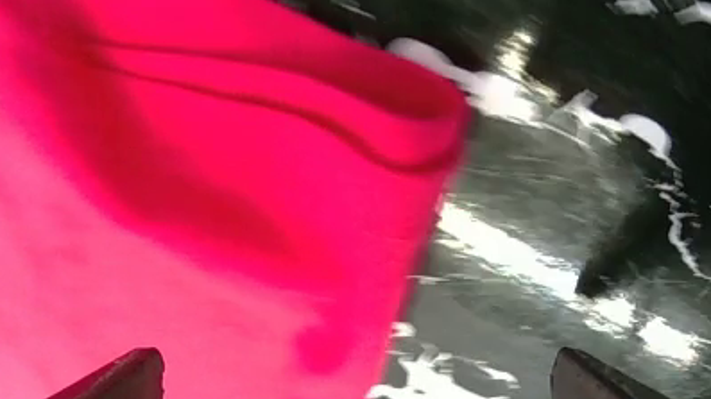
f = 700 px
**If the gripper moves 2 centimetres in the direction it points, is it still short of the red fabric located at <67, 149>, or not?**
Yep.

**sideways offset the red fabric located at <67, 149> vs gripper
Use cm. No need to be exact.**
Left 7 centimetres.

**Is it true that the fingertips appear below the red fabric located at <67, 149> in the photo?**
Yep.

